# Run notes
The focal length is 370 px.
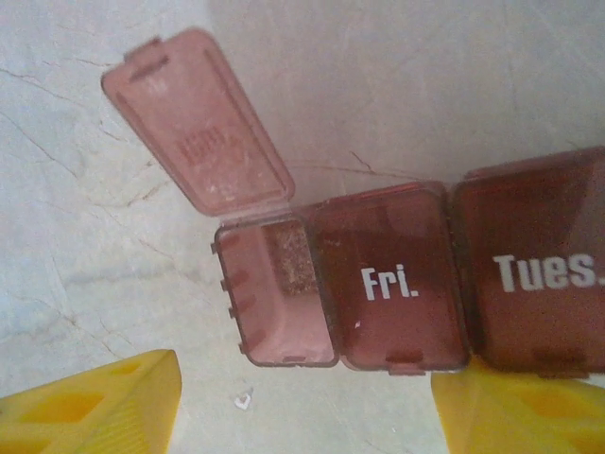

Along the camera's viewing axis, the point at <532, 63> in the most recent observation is 0.077 metres out.
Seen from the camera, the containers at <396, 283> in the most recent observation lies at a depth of 0.075 metres.
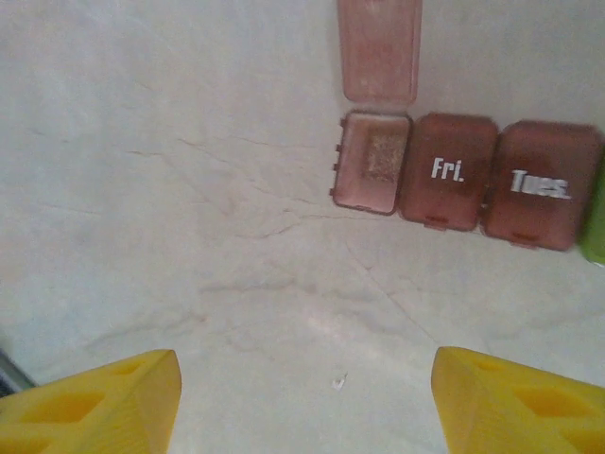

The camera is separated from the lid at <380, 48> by 0.124 metres.
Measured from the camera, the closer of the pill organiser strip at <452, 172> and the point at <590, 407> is the point at <590, 407>.
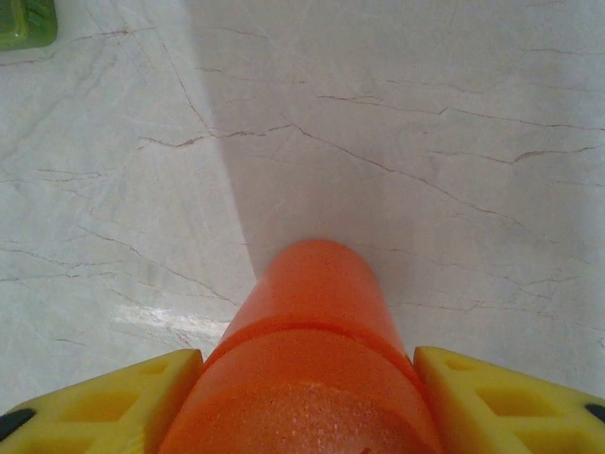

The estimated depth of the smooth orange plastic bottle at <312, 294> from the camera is 0.095 metres.
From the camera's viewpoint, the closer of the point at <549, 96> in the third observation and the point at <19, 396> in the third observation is the point at <549, 96> in the third observation.
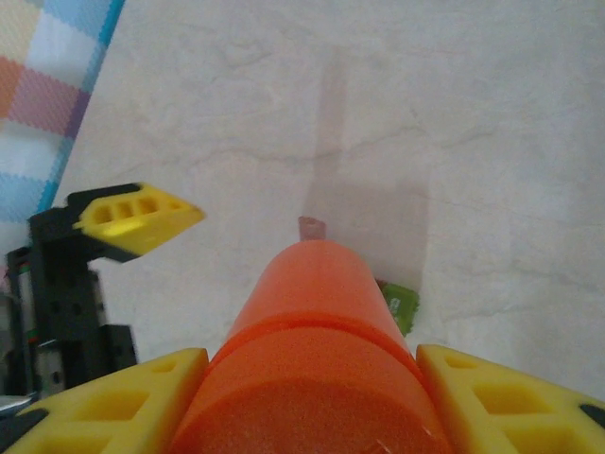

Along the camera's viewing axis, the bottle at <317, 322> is 0.075 metres out.
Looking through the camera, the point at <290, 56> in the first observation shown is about 0.098 metres away.
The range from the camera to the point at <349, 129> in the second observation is 0.145 metres.
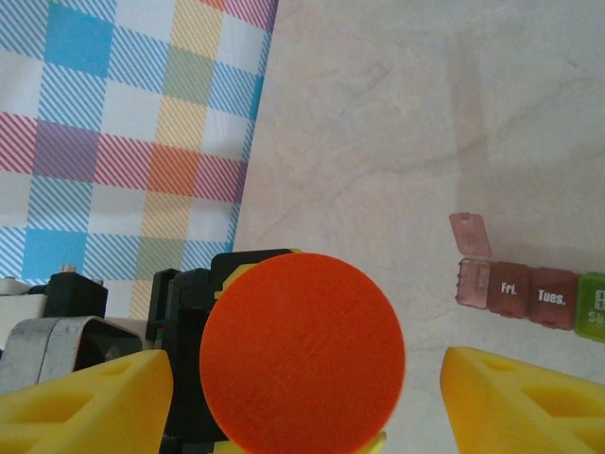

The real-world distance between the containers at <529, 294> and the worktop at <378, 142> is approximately 0.235 metres.
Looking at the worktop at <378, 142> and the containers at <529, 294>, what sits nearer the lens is the containers.
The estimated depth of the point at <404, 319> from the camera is 0.375 metres.
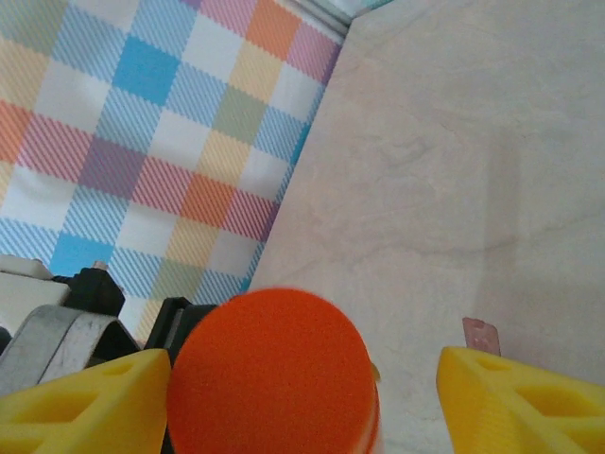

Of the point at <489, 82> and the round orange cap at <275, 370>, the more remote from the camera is the point at <489, 82>.
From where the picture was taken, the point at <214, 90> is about 0.677 metres away.
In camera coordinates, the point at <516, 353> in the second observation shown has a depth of 0.145 metres.
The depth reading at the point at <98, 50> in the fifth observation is 0.594 metres.
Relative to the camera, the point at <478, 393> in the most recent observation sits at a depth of 0.074 metres.
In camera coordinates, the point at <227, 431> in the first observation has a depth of 0.137 metres.
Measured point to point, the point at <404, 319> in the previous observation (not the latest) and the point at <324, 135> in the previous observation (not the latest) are 0.270 metres apart.
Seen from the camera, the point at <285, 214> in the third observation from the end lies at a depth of 0.392 metres.
